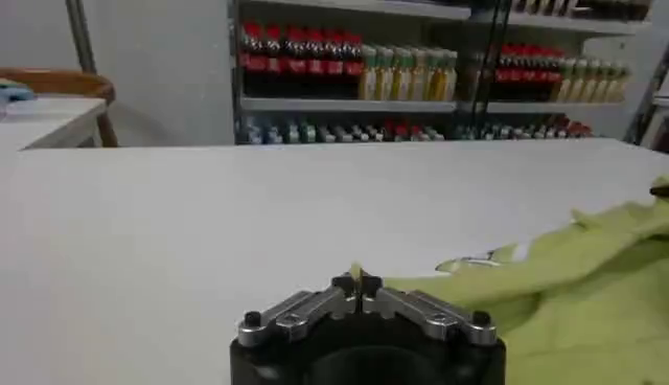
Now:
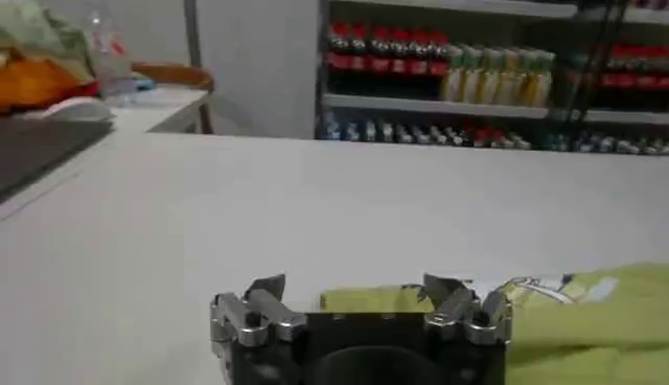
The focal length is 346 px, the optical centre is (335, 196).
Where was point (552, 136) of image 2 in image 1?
[461, 128]
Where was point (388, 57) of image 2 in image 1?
[304, 57]
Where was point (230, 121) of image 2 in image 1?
[138, 133]
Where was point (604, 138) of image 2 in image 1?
[503, 127]
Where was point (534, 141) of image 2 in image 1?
[447, 133]
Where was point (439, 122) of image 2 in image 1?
[360, 121]
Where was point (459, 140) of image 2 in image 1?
[380, 137]
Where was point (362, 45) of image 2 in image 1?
[277, 46]
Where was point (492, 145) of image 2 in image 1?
[411, 140]
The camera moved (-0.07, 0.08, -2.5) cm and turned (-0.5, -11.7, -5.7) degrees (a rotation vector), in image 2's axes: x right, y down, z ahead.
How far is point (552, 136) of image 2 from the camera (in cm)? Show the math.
In image 1: (461, 128)
Lens distortion: small
Corrected for the turn = (461, 128) rotated by (0.5, 11.7, 5.7) degrees = (556, 135)
Shift in x = 556 - 552 = 4 px, too small to triangulate
Depth: about 135.8 cm
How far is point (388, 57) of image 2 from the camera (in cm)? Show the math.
In image 1: (304, 57)
Lens distortion: small
Corrected for the turn = (304, 57) rotated by (0.5, 11.7, 5.7) degrees = (389, 54)
Shift in y = 54 - 57 = -3 px, too small to triangulate
Depth: about 126.1 cm
